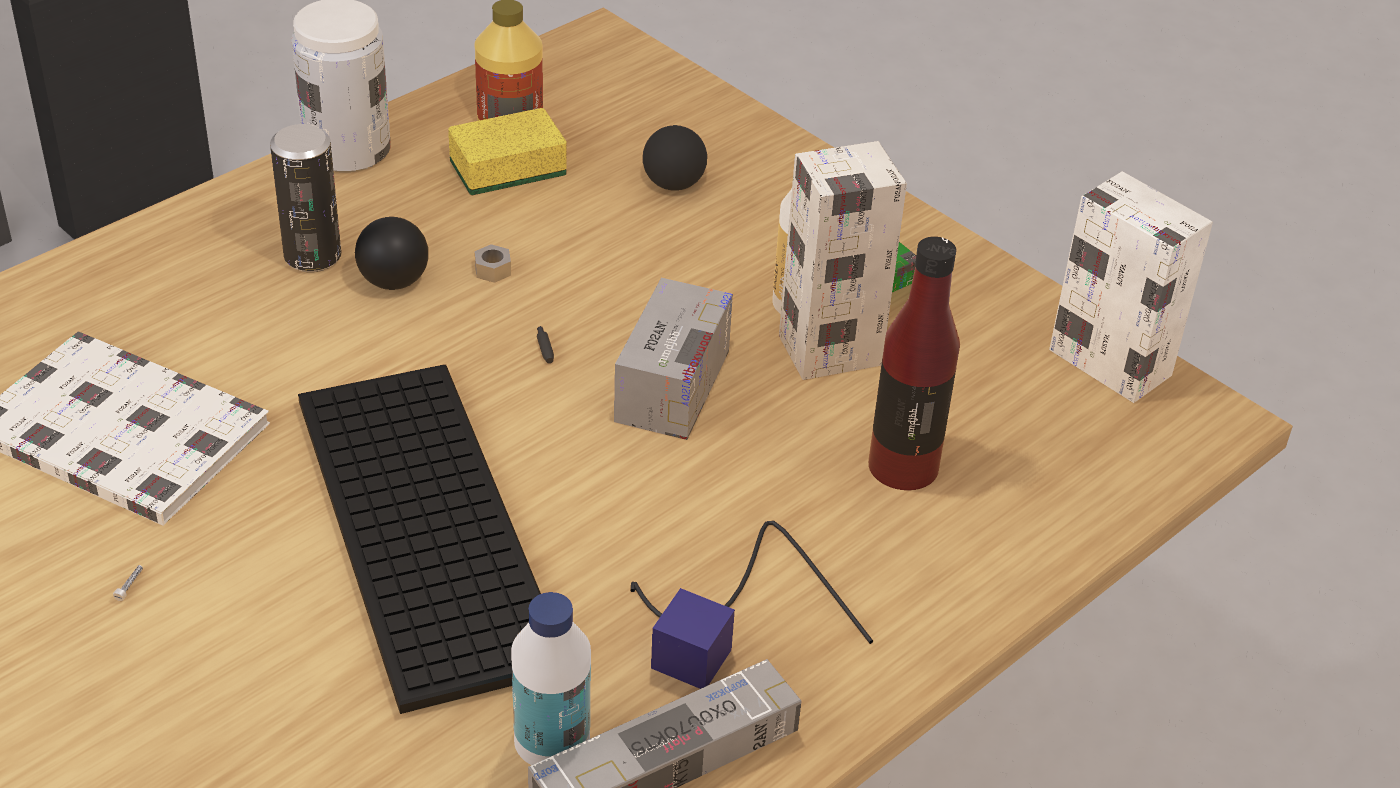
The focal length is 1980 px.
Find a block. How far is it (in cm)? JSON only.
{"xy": [692, 639], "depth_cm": 146.0}
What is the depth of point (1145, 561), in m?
2.636
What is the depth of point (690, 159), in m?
1.916
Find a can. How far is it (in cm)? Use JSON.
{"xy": [306, 197], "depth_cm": 177.5}
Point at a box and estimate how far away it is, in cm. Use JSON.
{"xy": [1129, 285], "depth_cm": 168.8}
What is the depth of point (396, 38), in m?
3.524
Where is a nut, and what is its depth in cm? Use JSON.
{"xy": [492, 263], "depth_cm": 183.1}
